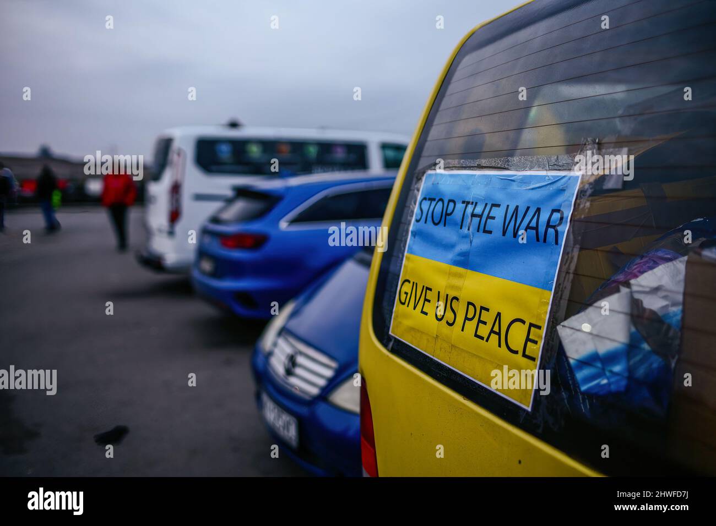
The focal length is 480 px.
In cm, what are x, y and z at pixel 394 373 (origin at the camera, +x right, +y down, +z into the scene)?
(11, 33, 145)

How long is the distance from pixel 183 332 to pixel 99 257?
232 inches

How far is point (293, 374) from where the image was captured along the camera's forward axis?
8.59 feet

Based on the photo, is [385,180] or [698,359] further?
[385,180]

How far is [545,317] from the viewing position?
107 centimetres

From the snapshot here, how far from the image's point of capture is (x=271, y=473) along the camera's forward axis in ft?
9.37

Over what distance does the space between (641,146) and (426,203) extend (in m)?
0.63

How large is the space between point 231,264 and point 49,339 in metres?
2.10

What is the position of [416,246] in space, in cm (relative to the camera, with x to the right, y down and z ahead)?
(18, -5, 150)

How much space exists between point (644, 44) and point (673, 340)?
0.64 metres

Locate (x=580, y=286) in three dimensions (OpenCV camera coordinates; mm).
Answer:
(480, 51, 1041)

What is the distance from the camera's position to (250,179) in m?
7.94

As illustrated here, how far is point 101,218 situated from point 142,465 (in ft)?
61.2

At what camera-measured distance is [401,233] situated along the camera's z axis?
5.26ft

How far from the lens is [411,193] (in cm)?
161

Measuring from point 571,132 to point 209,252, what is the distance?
4676mm

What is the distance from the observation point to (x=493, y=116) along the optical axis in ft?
4.58

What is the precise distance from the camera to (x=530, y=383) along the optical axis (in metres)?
1.07

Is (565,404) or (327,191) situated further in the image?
(327,191)

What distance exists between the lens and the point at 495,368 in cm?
115
